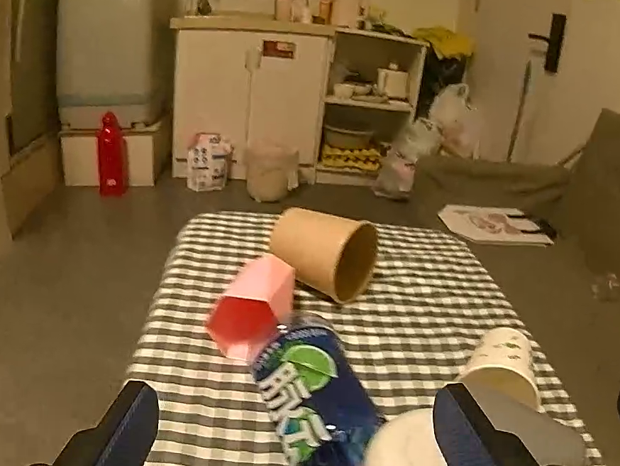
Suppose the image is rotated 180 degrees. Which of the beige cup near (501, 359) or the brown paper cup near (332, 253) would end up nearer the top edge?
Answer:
the beige cup
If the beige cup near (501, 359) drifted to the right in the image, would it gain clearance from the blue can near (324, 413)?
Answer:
yes
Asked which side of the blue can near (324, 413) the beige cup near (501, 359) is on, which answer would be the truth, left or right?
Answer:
right
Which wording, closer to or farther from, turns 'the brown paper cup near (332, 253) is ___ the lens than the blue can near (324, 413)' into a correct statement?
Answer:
farther from
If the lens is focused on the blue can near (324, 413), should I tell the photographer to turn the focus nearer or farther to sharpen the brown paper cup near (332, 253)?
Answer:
farther
